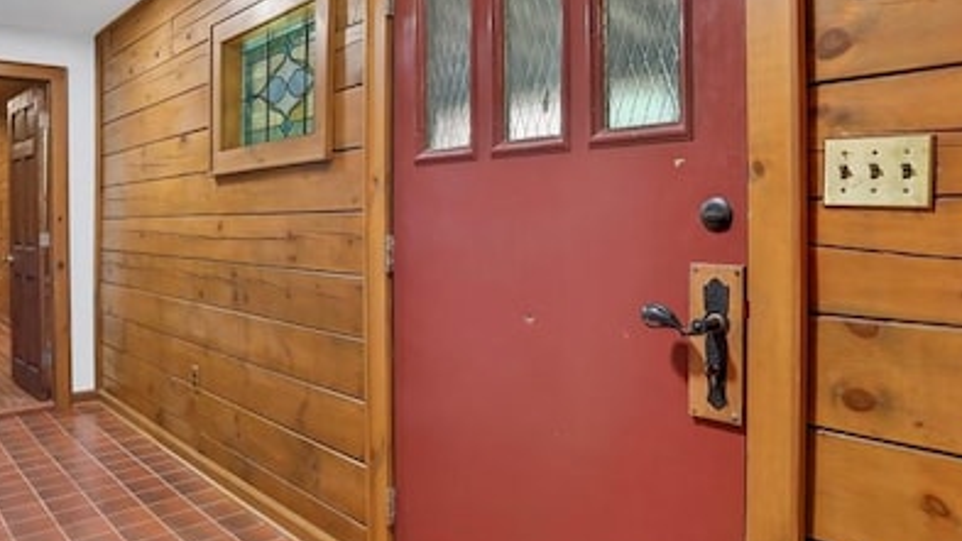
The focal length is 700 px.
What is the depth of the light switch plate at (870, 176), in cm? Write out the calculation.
Edges: (822, 169), (934, 169)
Physical span: about 17.8 cm
Span in the image = 934 - 822 = 112 px
Distance = focal length * physical span / span in the image = 700 * 17.8 / 112 = 111.2 cm
